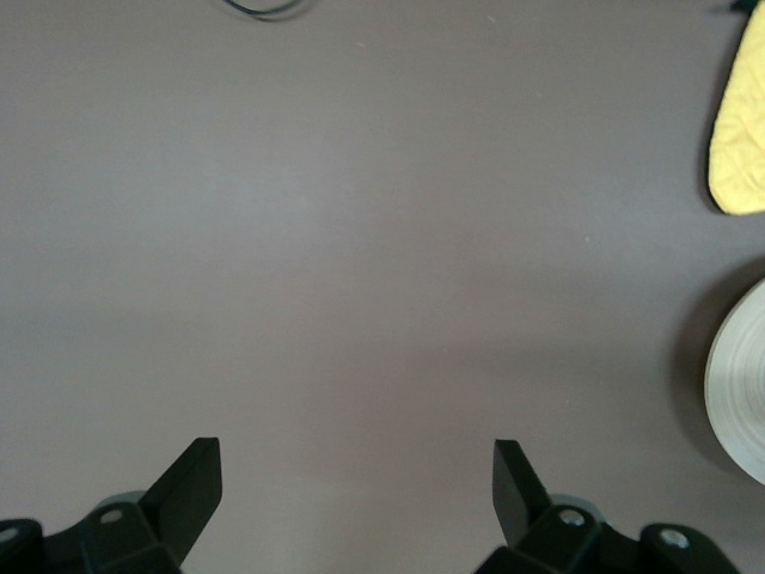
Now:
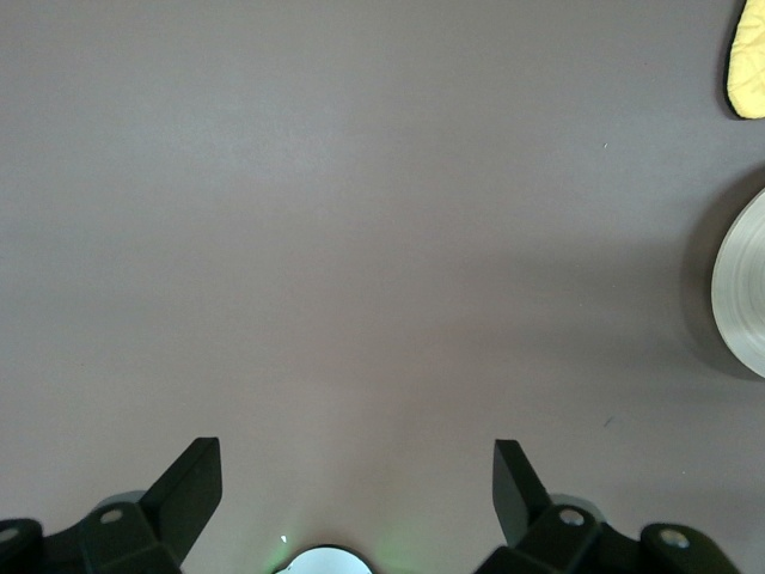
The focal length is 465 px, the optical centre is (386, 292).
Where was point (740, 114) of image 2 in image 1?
[724, 210]
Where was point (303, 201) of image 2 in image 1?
[276, 290]
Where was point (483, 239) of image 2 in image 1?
[462, 332]
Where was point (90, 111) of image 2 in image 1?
[68, 199]
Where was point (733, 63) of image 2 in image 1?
[713, 161]
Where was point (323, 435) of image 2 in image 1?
[295, 533]
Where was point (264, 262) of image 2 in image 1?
[237, 351]
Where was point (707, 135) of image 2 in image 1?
[691, 229]
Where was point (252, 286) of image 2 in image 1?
[224, 375]
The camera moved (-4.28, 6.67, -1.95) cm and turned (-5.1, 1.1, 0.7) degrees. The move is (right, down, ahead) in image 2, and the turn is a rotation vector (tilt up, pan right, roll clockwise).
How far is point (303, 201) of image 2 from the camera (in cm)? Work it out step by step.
Match in image 1: (276, 290)
Lens distortion: small
With the camera's turn undone = (276, 290) rotated by (5.1, -1.1, -0.7) degrees = (266, 250)
Shift in y = 250 - 201 = 49 px
Pixels from centre = 250 - 292 = -42 px
Depth = (focal length * move down - pixels from centre * move ahead) / shift = (465 * 6.67 - (-42) * (-1.95)) / 49 = (3101.55 - 81.9) / 49 = 3019.65 / 49 = 61.6 cm
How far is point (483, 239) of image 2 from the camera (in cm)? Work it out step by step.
Match in image 1: (462, 332)
Lens distortion: small
With the camera's turn undone = (462, 332) rotated by (5.1, -1.1, -0.7) degrees = (453, 290)
Shift in y = 290 - 239 = 51 px
Pixels from centre = 290 - 292 = -2 px
Depth = (focal length * move down - pixels from centre * move ahead) / shift = (465 * 6.67 - (-2) * (-1.95)) / 51 = (3101.55 - 3.9) / 51 = 3097.65 / 51 = 60.7 cm
